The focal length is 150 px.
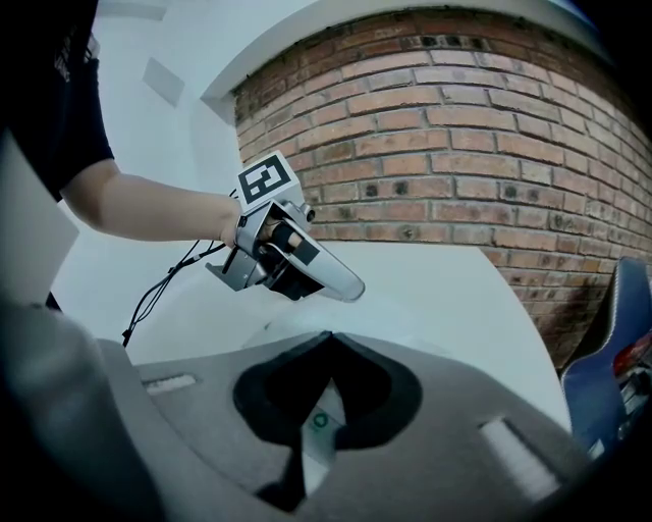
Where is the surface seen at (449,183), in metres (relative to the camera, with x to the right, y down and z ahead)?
(0.298, -0.185, 0.299)

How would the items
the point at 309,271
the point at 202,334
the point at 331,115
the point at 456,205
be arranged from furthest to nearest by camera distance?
the point at 331,115 > the point at 456,205 > the point at 202,334 > the point at 309,271

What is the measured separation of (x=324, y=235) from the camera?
52.8 centimetres

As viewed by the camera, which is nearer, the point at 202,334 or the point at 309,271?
the point at 309,271

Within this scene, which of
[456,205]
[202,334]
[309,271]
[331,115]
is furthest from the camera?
[331,115]

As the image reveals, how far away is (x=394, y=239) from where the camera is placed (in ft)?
1.40

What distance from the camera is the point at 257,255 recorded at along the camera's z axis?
158 millimetres

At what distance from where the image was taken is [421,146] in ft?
0.96

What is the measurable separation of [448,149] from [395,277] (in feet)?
1.11

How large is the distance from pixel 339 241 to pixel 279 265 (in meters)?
0.35

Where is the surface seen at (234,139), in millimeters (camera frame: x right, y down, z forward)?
(-404, -513, 503)

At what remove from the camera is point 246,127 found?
0.47 metres

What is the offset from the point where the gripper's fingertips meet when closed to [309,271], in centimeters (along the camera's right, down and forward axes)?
(-1.2, -4.0, 4.0)

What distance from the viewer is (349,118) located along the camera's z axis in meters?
0.33

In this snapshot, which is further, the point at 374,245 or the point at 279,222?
the point at 374,245

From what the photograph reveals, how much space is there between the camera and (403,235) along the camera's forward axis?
40.8 centimetres

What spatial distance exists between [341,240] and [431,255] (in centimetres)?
27.4

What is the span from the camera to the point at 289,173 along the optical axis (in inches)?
5.76

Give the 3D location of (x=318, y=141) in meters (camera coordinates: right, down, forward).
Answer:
(-0.031, -0.351, 0.395)

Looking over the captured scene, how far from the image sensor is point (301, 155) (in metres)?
0.44

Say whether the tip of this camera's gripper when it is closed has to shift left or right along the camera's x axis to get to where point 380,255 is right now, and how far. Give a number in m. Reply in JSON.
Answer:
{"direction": "right", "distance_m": 0.138}

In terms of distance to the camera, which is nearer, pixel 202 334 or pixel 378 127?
pixel 202 334

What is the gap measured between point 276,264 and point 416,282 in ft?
0.80

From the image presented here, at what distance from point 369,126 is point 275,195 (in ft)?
1.21

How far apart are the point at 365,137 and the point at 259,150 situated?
406mm

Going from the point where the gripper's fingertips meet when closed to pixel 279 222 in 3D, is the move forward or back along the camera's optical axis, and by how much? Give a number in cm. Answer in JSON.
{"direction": "forward", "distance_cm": 4.7}

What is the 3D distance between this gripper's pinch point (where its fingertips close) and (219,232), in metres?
0.16
